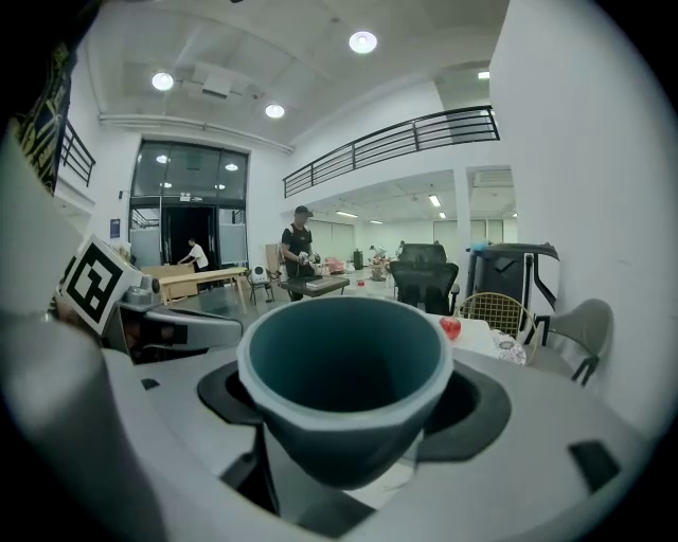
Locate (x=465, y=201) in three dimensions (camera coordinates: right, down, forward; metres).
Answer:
(1.924, -1.013, 2.088)

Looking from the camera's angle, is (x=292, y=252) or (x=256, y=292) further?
(x=256, y=292)

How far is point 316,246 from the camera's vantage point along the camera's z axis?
20.623 ft

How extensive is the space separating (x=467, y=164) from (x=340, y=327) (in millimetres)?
3186

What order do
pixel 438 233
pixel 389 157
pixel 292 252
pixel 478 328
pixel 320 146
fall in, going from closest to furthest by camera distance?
pixel 478 328
pixel 292 252
pixel 389 157
pixel 320 146
pixel 438 233

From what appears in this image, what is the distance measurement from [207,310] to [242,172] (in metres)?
4.480

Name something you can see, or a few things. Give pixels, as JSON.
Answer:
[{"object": "dark cup", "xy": [341, 366]}]

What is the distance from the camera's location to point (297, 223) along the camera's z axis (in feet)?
6.692

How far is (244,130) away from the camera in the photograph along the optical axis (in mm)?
3663

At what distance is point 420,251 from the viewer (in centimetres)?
104.3

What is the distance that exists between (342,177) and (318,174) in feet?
3.464

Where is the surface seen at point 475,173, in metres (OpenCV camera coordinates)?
(2.312, -1.634, 2.125)

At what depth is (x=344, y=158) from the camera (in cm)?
359.7

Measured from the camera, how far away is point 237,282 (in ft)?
7.824

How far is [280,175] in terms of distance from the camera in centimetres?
513.4

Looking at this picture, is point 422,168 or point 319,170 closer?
point 422,168

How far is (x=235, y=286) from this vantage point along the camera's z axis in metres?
4.255

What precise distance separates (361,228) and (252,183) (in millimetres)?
4565
